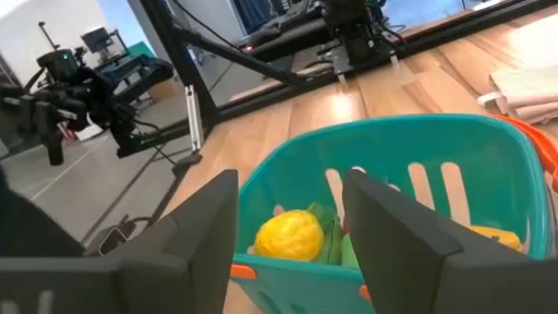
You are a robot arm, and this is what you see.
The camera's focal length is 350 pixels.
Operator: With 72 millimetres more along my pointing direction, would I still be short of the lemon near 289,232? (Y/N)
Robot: Y
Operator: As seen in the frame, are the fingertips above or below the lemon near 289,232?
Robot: above
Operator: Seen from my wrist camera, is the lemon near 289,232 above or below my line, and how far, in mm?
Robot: 127 down
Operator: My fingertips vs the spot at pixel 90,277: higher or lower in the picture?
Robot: higher
